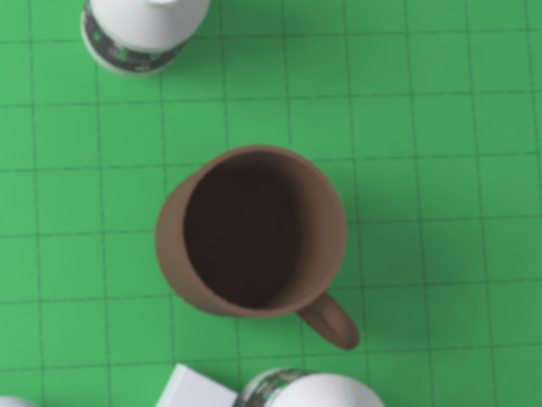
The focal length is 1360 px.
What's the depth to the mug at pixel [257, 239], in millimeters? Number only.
726
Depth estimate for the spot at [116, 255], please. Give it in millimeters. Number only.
714
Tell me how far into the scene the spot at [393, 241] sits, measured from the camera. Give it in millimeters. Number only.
745
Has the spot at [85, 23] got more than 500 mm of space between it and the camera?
Yes.
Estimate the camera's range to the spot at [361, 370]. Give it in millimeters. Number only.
736
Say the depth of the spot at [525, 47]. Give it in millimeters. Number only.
770
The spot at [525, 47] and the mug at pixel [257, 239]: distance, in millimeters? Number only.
188
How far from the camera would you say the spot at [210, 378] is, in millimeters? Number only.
719
